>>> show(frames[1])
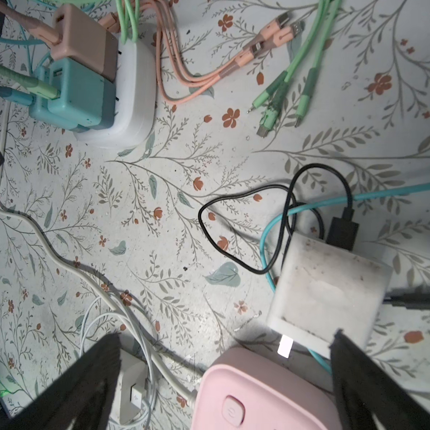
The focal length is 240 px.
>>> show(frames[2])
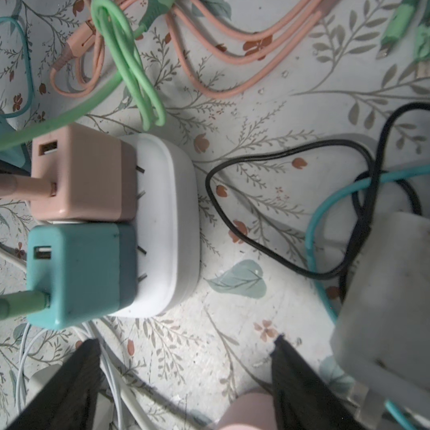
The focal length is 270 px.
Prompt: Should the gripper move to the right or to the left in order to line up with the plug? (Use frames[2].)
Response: left

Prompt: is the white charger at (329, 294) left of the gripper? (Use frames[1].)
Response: no

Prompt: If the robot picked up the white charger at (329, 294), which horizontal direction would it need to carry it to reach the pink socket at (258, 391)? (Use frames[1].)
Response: left

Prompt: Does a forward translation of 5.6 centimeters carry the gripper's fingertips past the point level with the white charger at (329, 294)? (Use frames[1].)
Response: yes

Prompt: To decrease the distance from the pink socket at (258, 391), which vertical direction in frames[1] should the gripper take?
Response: down

